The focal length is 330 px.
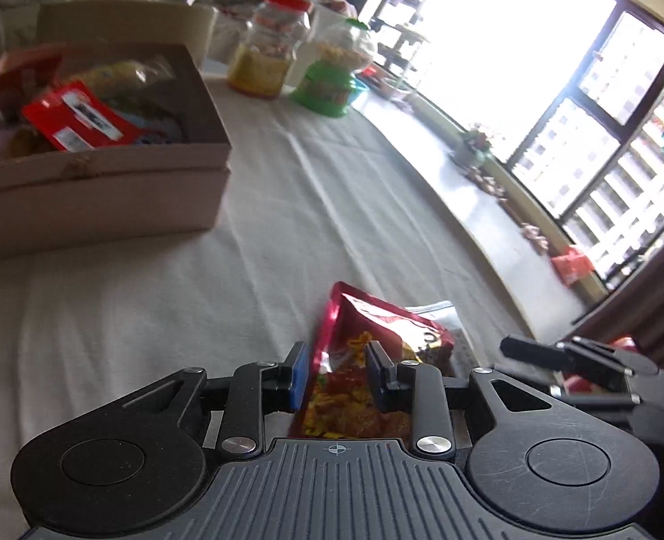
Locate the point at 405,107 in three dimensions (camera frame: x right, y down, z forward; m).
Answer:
(0.726, -1.600, 2.935)

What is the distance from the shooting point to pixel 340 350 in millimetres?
169

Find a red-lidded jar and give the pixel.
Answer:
(268, 51)

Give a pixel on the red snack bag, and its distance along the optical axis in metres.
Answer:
[342,379], 0.154 metres

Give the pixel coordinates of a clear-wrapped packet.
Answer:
[440,312]

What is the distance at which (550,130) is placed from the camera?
216.5 cm

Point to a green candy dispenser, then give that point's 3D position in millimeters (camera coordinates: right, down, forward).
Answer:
(334,78), at (3, -267, 409)

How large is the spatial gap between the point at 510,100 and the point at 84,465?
10.403 ft

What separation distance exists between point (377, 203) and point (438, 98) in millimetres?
3133

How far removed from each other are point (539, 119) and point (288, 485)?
3.025 metres

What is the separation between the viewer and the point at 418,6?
2288 mm

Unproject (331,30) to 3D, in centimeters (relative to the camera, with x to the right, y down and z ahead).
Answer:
(-0.2, -32.9, 37.1)

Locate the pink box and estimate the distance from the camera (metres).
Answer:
(104,189), 0.140 metres

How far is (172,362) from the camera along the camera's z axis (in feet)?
0.480

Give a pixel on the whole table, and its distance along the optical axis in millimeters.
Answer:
(334, 197), 305 millimeters

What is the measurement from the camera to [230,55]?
3.858 feet

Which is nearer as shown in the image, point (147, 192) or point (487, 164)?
point (147, 192)

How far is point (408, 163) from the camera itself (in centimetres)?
42.4

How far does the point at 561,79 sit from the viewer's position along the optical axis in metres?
1.894

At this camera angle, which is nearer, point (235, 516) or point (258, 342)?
point (235, 516)

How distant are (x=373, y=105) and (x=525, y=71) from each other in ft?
4.684

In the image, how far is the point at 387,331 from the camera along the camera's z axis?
0.579 ft

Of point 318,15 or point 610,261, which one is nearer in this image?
point 318,15
